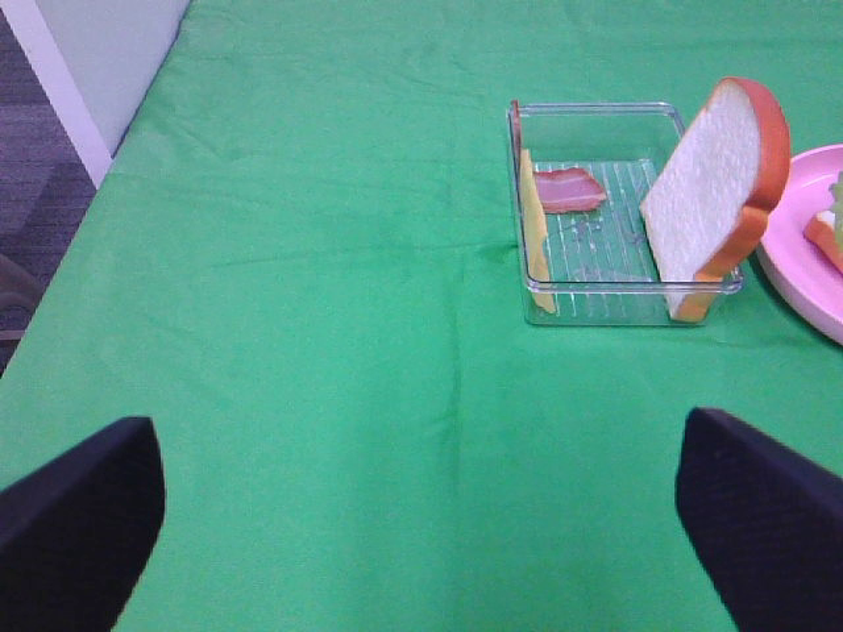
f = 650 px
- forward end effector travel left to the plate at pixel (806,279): 12.5 in
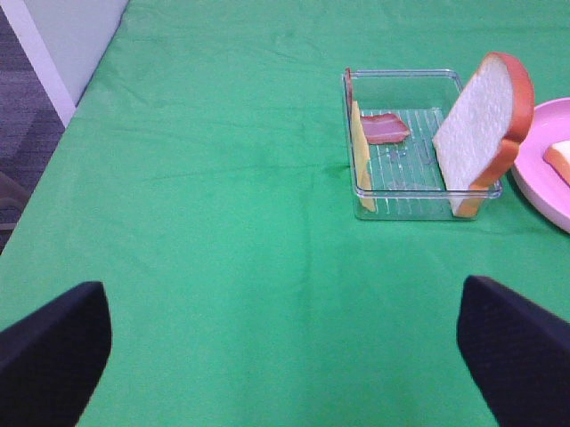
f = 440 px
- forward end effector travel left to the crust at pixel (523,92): 10.2 in
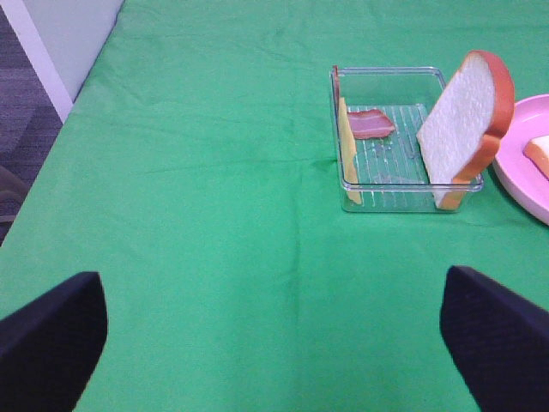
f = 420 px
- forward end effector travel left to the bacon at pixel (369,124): 16.0 in
